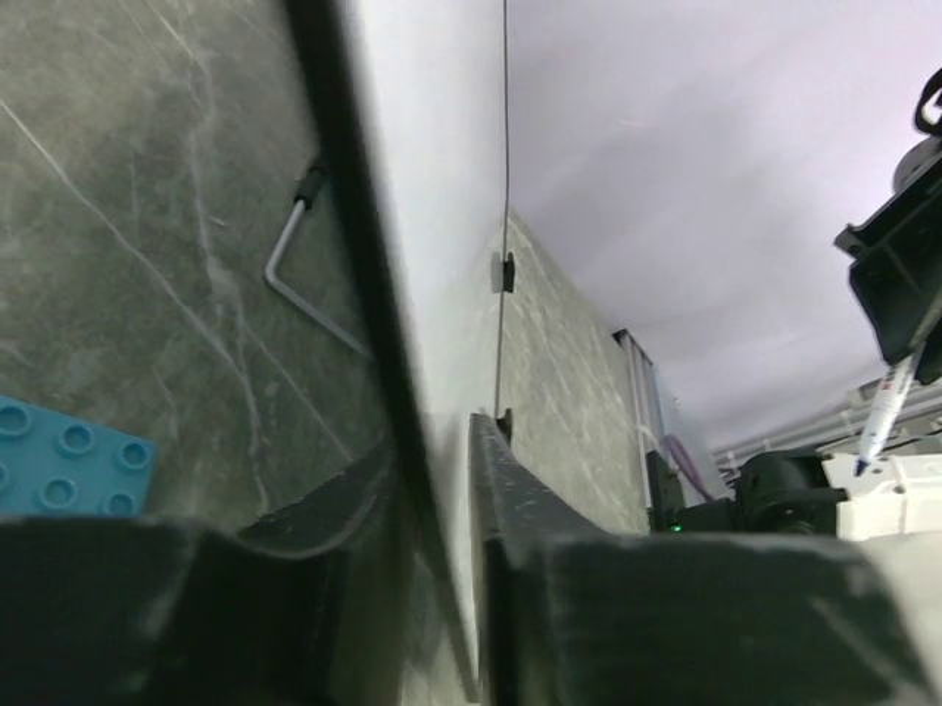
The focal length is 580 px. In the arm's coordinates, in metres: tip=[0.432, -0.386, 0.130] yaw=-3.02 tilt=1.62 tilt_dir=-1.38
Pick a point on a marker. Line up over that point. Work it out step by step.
Marker: pixel (894, 386)
Going straight down, the gripper lands at: (215, 547)
Offset right in the image: about 0.172 m
Offset up in the image: about 0.074 m
Image right, in the arm's axes = (cos(yaw), sin(yaw)) = (cos(-3.02), sin(-3.02)) = (-0.993, -0.121)
Image up, in the arm's axes = (-sin(yaw), cos(yaw)) = (0.121, -0.993)
Move = offset right * image right + offset up * image up = 0.172 * (-0.993, -0.121) + 0.074 * (0.121, -0.993) = (-0.162, -0.094) m
Target = tip + move = (0.432, -0.386) + (-0.162, -0.094) = (0.270, -0.480) m
Distance to move = sqrt((-0.162)^2 + (-0.094)^2) = 0.187 m
Lined up already (within 0.02 m)? 0.187 >= 0.02, so no
